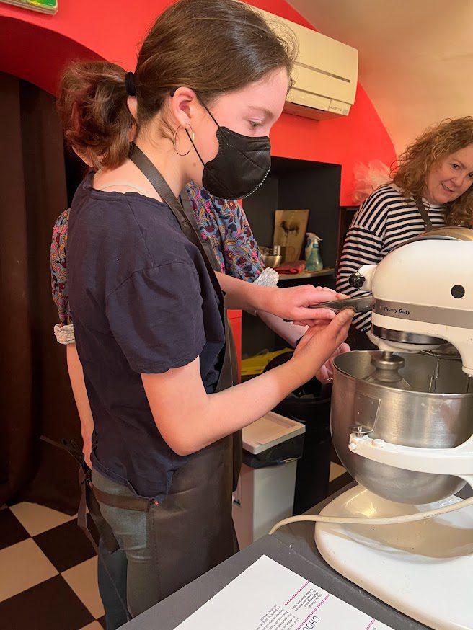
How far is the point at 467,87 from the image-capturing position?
250 centimetres

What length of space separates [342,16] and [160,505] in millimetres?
2440

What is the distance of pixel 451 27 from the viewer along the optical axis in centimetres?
218

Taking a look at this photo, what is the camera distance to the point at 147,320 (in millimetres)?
629

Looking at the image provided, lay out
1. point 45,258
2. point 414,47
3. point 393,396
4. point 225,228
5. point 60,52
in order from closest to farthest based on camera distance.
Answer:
point 393,396
point 225,228
point 60,52
point 45,258
point 414,47

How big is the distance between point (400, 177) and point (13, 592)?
217cm

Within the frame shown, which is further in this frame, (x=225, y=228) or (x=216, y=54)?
(x=225, y=228)

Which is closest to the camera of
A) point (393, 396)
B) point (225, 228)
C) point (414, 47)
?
point (393, 396)

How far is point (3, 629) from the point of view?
158 cm

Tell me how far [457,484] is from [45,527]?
6.53ft

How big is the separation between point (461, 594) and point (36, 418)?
1.98 meters

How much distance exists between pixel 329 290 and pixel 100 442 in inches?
20.6

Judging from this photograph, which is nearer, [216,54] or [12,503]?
[216,54]

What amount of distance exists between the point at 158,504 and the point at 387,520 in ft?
1.27

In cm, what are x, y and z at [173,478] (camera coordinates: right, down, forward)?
(-11, 29, 82)

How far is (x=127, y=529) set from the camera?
0.85 m

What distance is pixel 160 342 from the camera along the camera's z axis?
64cm

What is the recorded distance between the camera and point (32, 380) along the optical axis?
207 cm

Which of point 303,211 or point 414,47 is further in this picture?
point 303,211

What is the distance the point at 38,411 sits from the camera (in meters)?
2.16

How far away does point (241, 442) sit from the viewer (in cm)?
103

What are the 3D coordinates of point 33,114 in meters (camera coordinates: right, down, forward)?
(-0.82, -0.80, 1.85)

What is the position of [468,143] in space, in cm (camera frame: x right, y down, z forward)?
(84, -63, 167)
